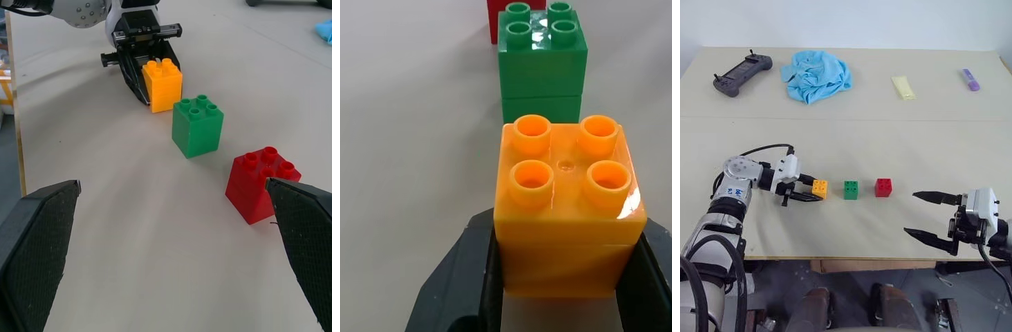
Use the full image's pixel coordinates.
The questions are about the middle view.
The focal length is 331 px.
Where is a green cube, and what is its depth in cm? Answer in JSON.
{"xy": [542, 67], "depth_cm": 11.3}
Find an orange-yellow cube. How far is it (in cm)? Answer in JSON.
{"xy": [566, 205], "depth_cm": 7.1}
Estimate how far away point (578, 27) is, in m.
0.124
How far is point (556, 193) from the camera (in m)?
0.074
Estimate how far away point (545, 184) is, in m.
0.069
